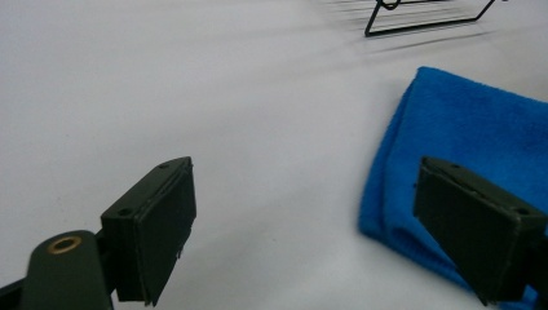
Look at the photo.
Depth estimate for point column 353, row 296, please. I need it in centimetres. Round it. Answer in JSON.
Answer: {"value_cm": 13}
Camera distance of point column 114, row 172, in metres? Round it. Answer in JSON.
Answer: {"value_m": 0.15}
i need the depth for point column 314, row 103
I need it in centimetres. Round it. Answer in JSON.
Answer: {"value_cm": 21}
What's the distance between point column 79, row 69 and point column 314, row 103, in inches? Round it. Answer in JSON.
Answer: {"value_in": 6}
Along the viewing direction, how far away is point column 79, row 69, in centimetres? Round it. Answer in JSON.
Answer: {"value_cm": 19}
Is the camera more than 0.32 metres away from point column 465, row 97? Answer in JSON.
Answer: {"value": false}
